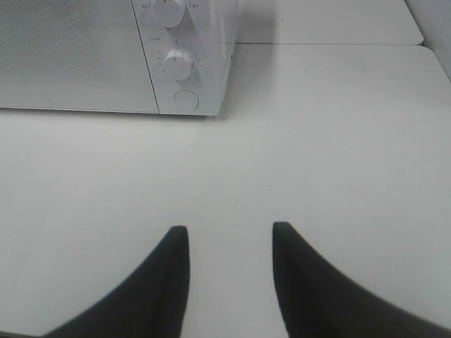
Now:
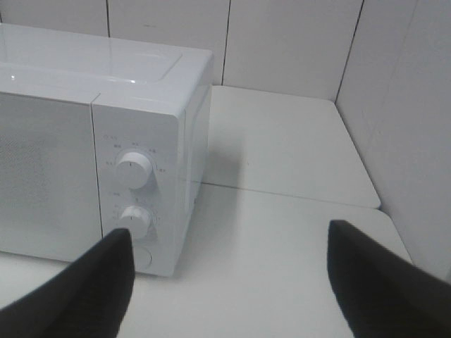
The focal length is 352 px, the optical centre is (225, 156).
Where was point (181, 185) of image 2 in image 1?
[215, 25]
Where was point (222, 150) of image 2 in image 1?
[254, 11]
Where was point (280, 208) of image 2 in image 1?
[316, 56]
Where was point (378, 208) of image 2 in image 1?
[420, 44]
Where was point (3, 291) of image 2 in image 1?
[82, 140]
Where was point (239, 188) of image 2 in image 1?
[274, 43]
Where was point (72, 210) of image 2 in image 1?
[122, 61]
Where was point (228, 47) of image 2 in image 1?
out of view
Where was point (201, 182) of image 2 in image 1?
[236, 42]
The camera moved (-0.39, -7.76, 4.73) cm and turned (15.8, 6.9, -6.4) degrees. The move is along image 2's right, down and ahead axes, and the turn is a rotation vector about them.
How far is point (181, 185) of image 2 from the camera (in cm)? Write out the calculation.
In image 1: (215, 25)
Lens distortion: small
Without the rotation = (215, 25) rotated by (-15.8, -6.9, 6.4) degrees = (183, 124)
Parallax in y = 124 - 185 = -61 px
Pixels from centre = 124 - 156 = -32 px
Depth = (focal length · move down - pixels from centre · move ahead) / parallax = (352 · (-7.76) - (-32) · 4.73) / (-61) = (-2731.52 - (-151.36)) / (-61) = -2580.16 / (-61) = 42.3 cm
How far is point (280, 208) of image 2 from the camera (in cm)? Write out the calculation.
In image 1: (316, 56)
Lens distortion: small
Without the rotation = (316, 56) rotated by (-15.8, -6.9, 6.4) degrees = (274, 164)
Parallax in y = 164 - 208 = -44 px
Pixels from centre = 164 - 156 = 8 px
Depth = (focal length · move down - pixels from centre · move ahead) / parallax = (352 · (-7.76) - 8 · 4.73) / (-44) = (-2731.52 - 37.84) / (-44) = -2769.36 / (-44) = 62.9 cm
